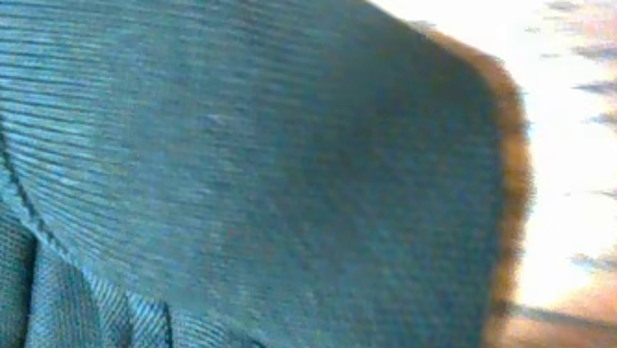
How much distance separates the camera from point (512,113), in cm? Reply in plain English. I'd say 7.7 cm.
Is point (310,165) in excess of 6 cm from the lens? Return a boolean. True
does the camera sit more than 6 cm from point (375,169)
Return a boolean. True
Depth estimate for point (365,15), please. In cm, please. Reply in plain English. Estimated at 8.0 cm.
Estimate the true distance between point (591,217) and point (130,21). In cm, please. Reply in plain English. About 6.4 cm apart.
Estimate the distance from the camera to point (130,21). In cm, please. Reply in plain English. Estimated at 8.1 cm.
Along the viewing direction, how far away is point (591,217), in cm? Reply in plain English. It's about 7.5 cm away.
